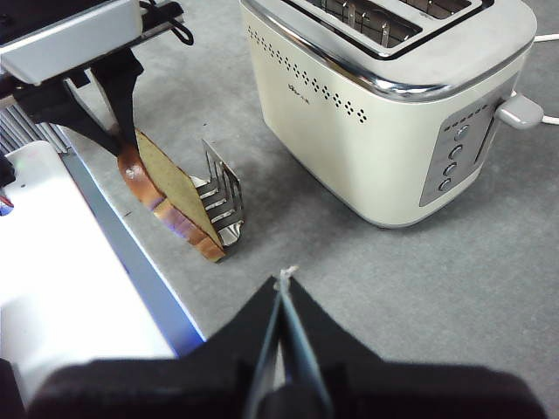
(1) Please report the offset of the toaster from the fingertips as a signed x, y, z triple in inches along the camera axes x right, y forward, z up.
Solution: (2.7, 5.2, 4.0)
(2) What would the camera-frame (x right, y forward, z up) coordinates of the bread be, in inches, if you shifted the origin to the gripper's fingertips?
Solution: (-3.8, 6.9, 1.7)
